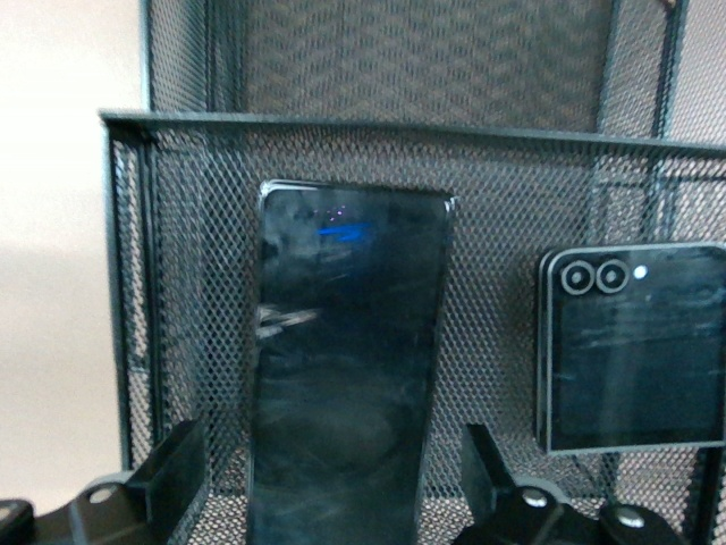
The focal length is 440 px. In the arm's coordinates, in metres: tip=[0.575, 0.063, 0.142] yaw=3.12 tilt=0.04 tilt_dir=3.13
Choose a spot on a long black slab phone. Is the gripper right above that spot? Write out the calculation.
Long black slab phone: pixel (340, 363)
Where the gripper would land: (337, 422)
Error right in the image ≈ 0.001 m
Error up in the image ≈ 0.025 m
Image right, in the arm's axes = (cos(yaw), sin(yaw)) = (cos(3.12), sin(3.12)) = (-1.000, 0.022)
Image up, in the arm's axes = (-sin(yaw), cos(yaw)) = (-0.022, -1.000)
Move = error right × image right + error up × image up = 0.001 × (-1.000, 0.022) + 0.025 × (-0.022, -1.000) = (-0.002, -0.025) m
Goal = tip + move = (0.575, 0.063) + (-0.002, -0.025) = (0.573, 0.038) m
Length of the move = √((-0.002)² + (-0.025)²) = 0.025 m
Lined up (within 0.02 m)? 0.025 ≥ 0.02, so no
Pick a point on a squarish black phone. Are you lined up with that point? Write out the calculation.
Squarish black phone: pixel (635, 353)
Where the gripper would land: (337, 422)
Error right in the image ≈ 0.115 m
Error up in the image ≈ 0.027 m
Image right, in the arm's axes = (cos(yaw), sin(yaw)) = (cos(3.12), sin(3.12)) = (-1.000, 0.022)
Image up, in the arm's axes = (-sin(yaw), cos(yaw)) = (-0.022, -1.000)
Move = error right × image right + error up × image up = 0.115 × (-1.000, 0.022) + 0.027 × (-0.022, -1.000) = (-0.116, -0.024) m
Goal = tip + move = (0.575, 0.063) + (-0.116, -0.024) = (0.459, 0.039) m
Length of the move = √((-0.116)² + (-0.024)²) = 0.118 m
Lined up (within 0.02 m)? 0.118 ≥ 0.02, so no
